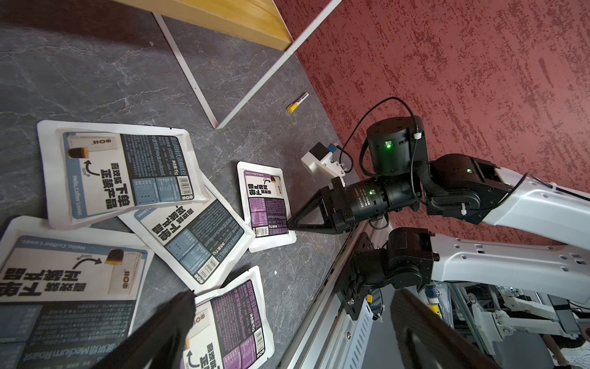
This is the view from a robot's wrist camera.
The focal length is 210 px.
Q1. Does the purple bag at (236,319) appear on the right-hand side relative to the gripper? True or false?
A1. False

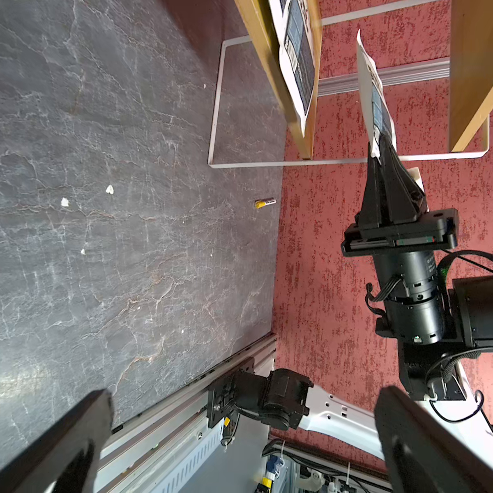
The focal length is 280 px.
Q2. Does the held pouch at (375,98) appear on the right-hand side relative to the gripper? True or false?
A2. True

